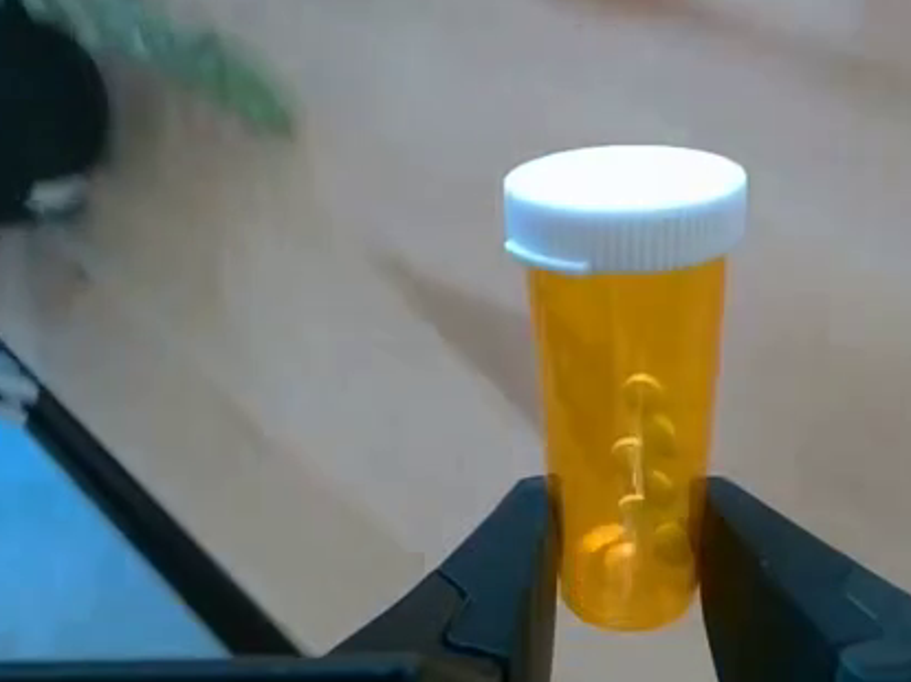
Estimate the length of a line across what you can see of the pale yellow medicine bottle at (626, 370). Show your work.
Physical span ~ 6.5 cm
Edge pixels: (626, 146), (626, 628)
Span in the image = 628 - 146 = 482 px
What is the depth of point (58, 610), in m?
0.284
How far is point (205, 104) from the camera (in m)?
0.257
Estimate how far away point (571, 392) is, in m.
0.088
